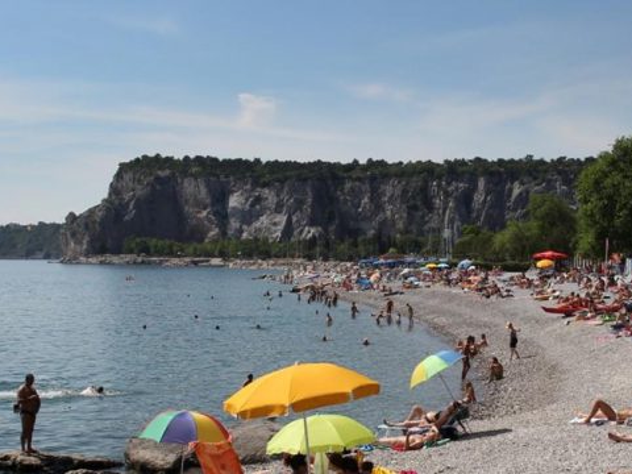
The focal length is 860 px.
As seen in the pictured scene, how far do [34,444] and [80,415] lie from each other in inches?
146

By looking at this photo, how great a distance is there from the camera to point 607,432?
14218mm

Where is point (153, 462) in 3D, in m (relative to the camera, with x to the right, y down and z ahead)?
(-3.16, 4.40, 17.03)

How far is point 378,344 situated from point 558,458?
29.5 meters

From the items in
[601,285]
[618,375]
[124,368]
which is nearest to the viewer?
[618,375]

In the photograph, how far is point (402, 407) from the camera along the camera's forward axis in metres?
23.6

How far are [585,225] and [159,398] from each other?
34762 millimetres

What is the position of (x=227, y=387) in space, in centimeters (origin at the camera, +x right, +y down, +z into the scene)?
(-297, 505, 2915)

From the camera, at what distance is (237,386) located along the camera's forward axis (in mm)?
29366

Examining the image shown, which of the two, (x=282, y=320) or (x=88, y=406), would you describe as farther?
(x=282, y=320)

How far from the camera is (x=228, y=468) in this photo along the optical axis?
451 inches

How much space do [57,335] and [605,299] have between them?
31.4 metres

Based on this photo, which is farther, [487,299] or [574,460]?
[487,299]

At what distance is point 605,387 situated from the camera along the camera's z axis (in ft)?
68.3

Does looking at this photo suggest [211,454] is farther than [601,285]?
No

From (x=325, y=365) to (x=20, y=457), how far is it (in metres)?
9.19

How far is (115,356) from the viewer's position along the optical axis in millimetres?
40530

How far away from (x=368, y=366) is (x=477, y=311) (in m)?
20.3

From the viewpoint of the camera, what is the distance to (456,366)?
31.7 metres

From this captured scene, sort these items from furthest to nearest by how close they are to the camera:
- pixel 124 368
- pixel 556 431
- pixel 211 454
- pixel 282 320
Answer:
pixel 282 320 → pixel 124 368 → pixel 556 431 → pixel 211 454

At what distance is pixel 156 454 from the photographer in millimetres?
17218

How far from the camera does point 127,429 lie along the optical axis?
2218cm

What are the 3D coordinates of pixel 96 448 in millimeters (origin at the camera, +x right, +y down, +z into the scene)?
(-5001, 4834, 20068)
